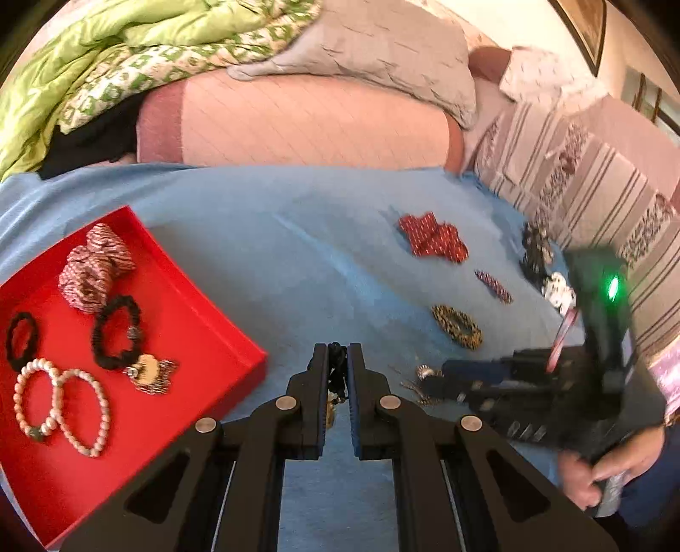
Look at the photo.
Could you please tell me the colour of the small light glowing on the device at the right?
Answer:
The small light is green.
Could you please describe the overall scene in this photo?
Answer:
A gripper's dark jaws reach over a bed or similar surface where bracelets, hair ties and other small accessories are spread out, some of them in a shallow tray. On the right, a hand holds another dark device with a glowing light. Pillows, cushions and bedding are piled up in the background.
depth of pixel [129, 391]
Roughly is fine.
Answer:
About 127 mm.
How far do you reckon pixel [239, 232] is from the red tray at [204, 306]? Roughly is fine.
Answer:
About 126 mm.
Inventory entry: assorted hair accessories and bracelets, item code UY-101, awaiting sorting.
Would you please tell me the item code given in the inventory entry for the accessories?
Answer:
The item code is UY-101.
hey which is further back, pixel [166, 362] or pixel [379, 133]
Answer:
Pixel [379, 133].
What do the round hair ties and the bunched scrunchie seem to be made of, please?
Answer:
Fabric or stretchy textile
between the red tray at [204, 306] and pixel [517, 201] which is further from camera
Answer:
Pixel [517, 201].
